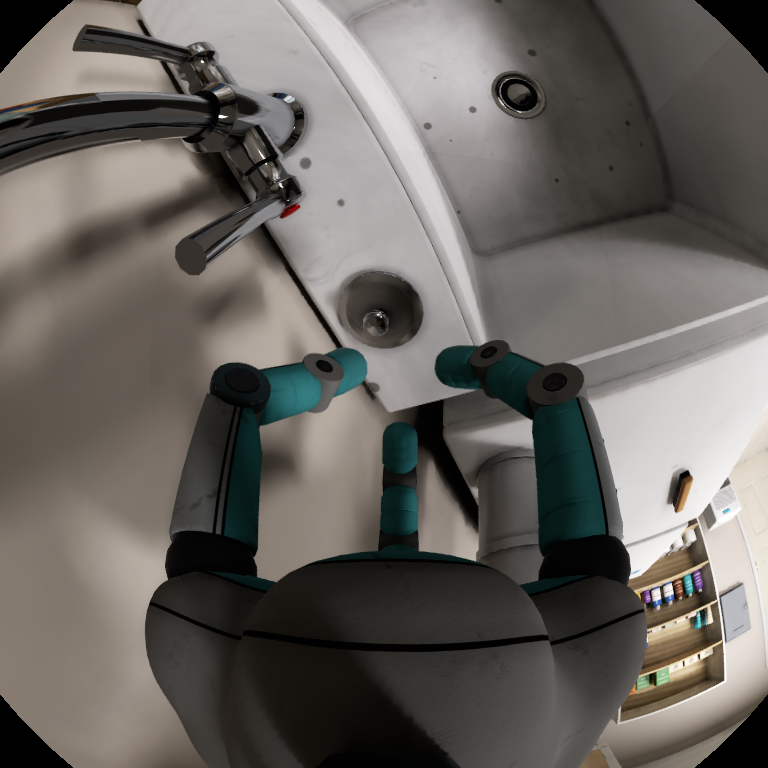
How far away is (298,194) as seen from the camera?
0.436 feet

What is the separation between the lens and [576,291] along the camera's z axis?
0.944 feet

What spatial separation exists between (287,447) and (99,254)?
16.4 centimetres

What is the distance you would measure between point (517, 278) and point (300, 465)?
1.188 feet

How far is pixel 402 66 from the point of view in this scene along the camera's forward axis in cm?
27.2

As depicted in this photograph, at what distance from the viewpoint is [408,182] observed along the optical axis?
16.6 cm

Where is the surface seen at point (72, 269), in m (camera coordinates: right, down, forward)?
(-0.144, -0.053, 0.075)

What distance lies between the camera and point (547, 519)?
0.197 feet

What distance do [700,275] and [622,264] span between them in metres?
0.11

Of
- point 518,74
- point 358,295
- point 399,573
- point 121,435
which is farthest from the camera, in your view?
point 518,74

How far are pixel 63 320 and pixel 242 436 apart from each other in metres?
0.11

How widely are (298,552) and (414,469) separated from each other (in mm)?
93

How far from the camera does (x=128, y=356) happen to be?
10.3 centimetres

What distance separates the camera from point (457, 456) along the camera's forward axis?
1.146 feet

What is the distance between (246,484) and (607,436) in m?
0.38

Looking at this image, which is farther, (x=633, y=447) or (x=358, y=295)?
(x=633, y=447)

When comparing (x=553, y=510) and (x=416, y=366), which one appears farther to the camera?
(x=416, y=366)

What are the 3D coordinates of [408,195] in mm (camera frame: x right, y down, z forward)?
(17, -127, 173)

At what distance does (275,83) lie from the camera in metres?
0.12

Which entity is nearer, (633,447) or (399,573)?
(399,573)

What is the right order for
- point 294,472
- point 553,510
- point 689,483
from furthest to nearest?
point 689,483, point 294,472, point 553,510

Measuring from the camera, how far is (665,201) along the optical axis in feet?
0.97

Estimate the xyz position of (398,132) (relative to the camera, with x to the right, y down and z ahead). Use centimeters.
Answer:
(1.3, -21.9, 19.4)
